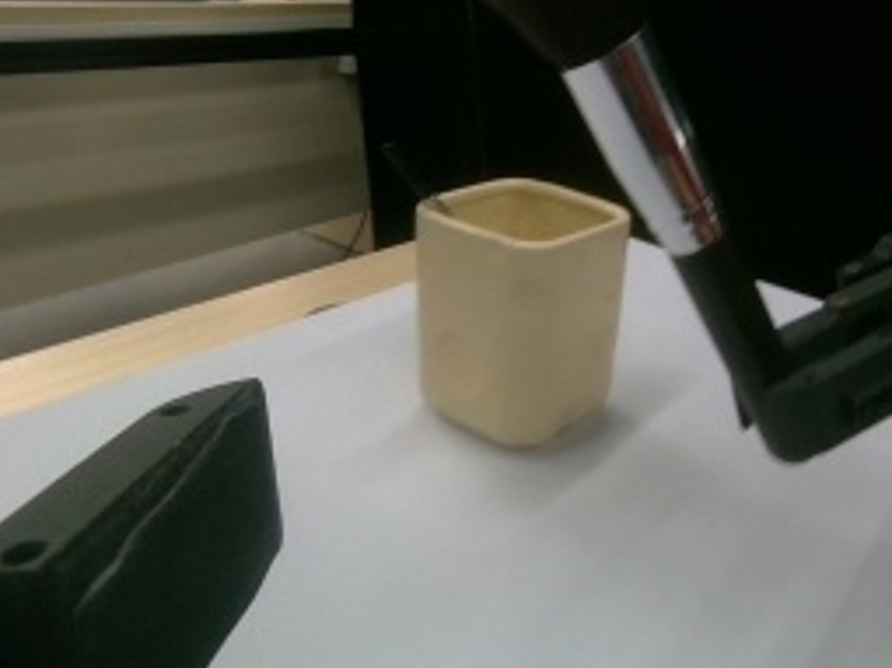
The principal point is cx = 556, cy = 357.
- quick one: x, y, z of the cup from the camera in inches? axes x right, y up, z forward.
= (-0.6, 1.7, 12.4)
